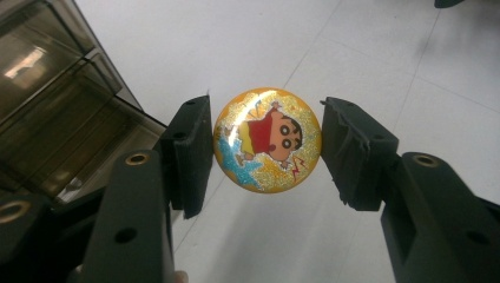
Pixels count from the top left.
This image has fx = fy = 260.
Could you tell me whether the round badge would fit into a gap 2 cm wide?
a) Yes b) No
b
